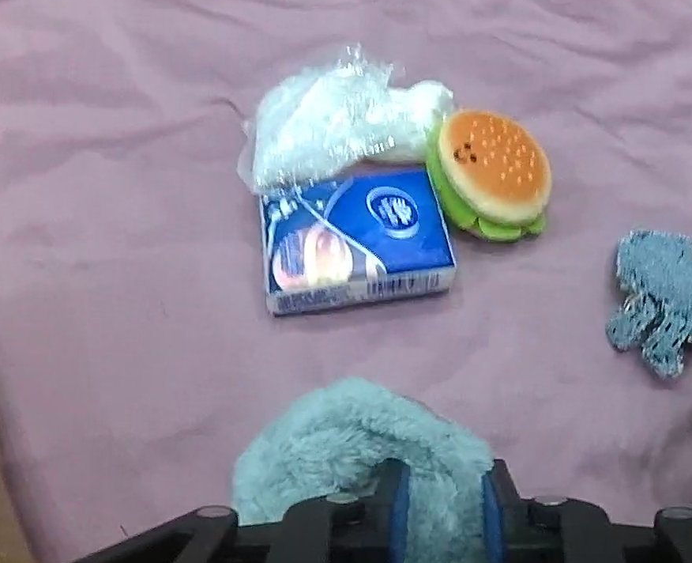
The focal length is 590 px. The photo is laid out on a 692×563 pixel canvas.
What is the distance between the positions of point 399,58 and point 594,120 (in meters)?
0.116

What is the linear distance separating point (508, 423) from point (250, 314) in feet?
0.358

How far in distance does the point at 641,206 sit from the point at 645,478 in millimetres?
136

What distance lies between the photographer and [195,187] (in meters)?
0.268

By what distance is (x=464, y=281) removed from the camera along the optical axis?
9.46 inches

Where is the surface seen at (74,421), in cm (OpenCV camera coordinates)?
(-10.9, 5.2, 21.1)

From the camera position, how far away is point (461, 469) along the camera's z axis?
0.136 metres

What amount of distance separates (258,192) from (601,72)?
0.228 metres

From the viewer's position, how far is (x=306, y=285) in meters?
0.220

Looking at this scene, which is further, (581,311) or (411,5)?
(411,5)

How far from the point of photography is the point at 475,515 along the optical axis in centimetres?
13.0

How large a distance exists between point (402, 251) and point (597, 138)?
142 mm

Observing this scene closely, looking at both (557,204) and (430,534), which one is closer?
(430,534)

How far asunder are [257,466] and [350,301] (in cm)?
9.4

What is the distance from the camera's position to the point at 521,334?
227 millimetres

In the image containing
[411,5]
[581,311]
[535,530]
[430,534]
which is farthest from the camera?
[411,5]

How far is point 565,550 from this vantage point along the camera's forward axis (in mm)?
77

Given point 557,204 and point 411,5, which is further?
point 411,5

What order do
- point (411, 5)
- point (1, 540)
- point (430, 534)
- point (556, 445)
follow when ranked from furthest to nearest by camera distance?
point (411, 5), point (556, 445), point (1, 540), point (430, 534)

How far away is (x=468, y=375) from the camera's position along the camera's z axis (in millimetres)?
219

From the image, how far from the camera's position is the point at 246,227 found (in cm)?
25.7

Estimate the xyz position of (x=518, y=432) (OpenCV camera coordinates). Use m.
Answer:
(0.063, 0.055, 0.206)

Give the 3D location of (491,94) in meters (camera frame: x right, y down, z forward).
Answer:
(0.077, -0.104, 0.308)
